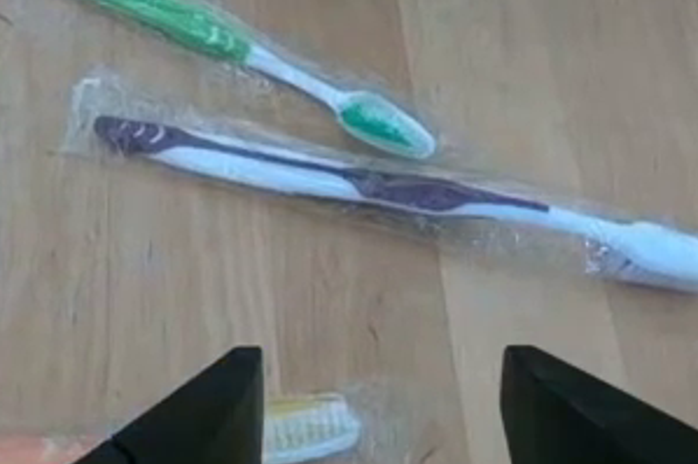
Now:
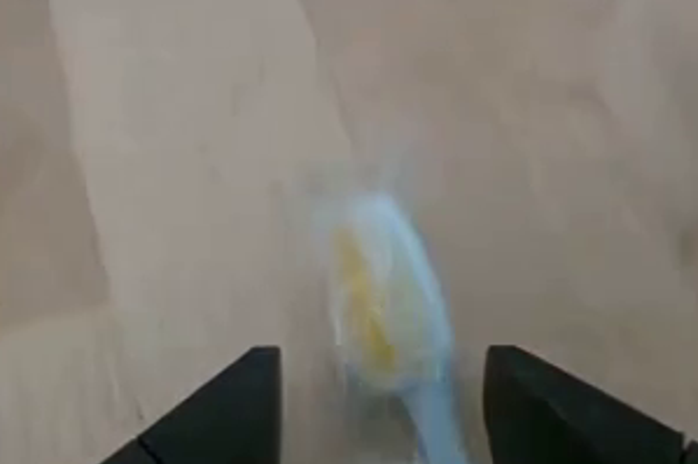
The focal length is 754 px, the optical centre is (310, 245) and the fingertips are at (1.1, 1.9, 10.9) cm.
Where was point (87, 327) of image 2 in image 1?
out of view
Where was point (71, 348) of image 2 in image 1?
out of view
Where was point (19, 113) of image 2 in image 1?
[434, 413]
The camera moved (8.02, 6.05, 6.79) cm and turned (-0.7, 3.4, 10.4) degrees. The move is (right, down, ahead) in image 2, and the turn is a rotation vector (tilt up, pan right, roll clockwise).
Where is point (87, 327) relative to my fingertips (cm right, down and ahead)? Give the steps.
Match in image 1: out of view, so can't triangulate
Estimated depth ≈ 12.3 cm
Right of the camera = (x - centre x) · depth / focal length = (87 - 310) · 12.3 / 754 = -3.6 cm
Down from the camera = (y - centre y) · depth / focal length = (327 - 245) · 12.3 / 754 = 1.3 cm
From the fingertips = (right, down, depth) - fingertips = (-3.6, 1.3, 12.3) - (1.1, 1.9, 10.9) = (-4.7, -0.6, 1.4) cm
Between the fingers? maybe
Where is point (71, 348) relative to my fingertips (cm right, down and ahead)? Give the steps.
Match in image 1: out of view, so can't triangulate
Estimated depth ≈ 12.2 cm
Right of the camera = (x - centre x) · depth / focal length = (71 - 310) · 12.2 / 754 = -3.9 cm
Down from the camera = (y - centre y) · depth / focal length = (348 - 245) · 12.2 / 754 = 1.7 cm
From the fingertips = (right, down, depth) - fingertips = (-3.9, 1.7, 12.2) - (1.1, 1.9, 10.9) = (-5.0, -0.2, 1.3) cm
Between the fingers? maybe
